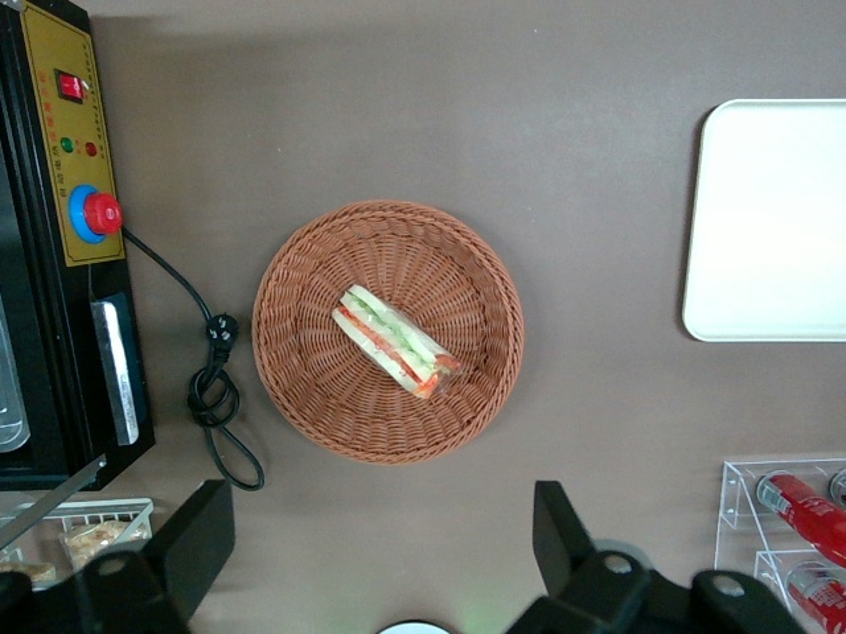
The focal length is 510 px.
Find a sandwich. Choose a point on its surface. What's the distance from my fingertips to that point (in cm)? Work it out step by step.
Where the fingertips would meet: pixel (388, 488), depth ~ 16.3 cm
Sandwich: pixel (394, 340), depth ~ 50.9 cm
Forward = object depth - fingertip depth = 50.9 - 16.3 = 34.6 cm
Right of the fingertips ~ -2.0 cm
Down from the fingertips ~ -3.6 cm
Straight-line distance = sqrt(forward**2 + right**2 + down**2) = sqrt(34.6**2 + (-2.0)**2 + (-3.6)**2) = 34.8 cm
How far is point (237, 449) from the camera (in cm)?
64.4
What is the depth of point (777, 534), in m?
0.66
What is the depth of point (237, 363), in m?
0.62
